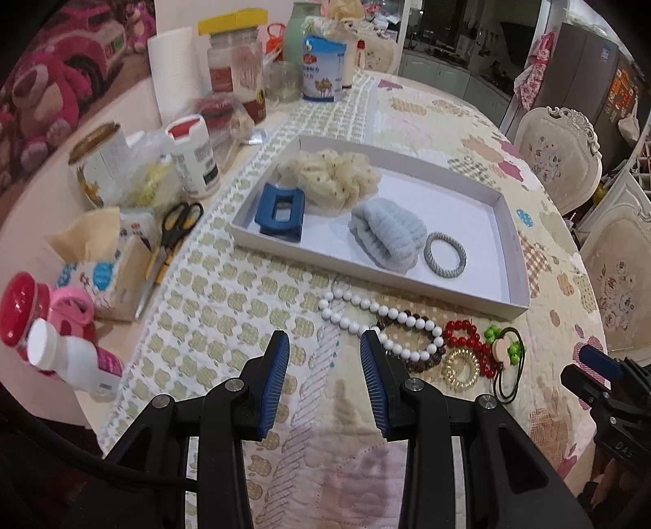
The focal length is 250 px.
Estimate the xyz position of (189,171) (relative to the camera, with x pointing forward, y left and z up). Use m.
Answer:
(0.264, 0.172, 0.128)

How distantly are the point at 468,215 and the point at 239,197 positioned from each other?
0.32m

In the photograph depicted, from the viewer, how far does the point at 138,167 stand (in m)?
0.23

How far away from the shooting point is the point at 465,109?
63.1 centimetres

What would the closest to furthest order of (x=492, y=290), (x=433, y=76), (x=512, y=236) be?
(x=492, y=290)
(x=512, y=236)
(x=433, y=76)

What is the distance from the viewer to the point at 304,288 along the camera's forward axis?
9.51 inches

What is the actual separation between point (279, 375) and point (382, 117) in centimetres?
56.1

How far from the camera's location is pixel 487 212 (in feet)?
1.06

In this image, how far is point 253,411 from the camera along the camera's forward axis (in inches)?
2.70

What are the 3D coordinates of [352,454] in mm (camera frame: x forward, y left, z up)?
(163, -21, -147)

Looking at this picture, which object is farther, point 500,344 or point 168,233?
point 168,233

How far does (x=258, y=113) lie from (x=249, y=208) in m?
0.29

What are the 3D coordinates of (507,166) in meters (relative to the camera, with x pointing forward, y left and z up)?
(0.434, -0.427, 0.251)

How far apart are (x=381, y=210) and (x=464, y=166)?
29.4cm

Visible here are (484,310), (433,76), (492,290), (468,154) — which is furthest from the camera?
(433,76)

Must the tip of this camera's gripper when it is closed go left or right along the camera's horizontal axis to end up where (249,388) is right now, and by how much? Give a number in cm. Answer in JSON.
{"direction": "left", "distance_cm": 2.6}

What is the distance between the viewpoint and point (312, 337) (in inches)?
8.53

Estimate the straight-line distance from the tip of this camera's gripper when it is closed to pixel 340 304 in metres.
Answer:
0.11

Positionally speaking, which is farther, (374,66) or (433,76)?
(433,76)

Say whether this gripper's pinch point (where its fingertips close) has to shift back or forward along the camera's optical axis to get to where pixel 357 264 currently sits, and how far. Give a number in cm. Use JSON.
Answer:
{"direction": "forward", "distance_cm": 9.2}

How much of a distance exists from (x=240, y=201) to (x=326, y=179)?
0.379 feet

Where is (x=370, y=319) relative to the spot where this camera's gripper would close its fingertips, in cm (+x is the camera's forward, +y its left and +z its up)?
(9.7, -4.2, -0.8)

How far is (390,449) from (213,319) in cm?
19.7

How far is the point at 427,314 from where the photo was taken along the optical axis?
0.767 ft

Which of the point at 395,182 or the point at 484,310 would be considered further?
the point at 395,182

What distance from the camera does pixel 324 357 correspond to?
208mm

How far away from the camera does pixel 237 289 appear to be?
0.772 ft
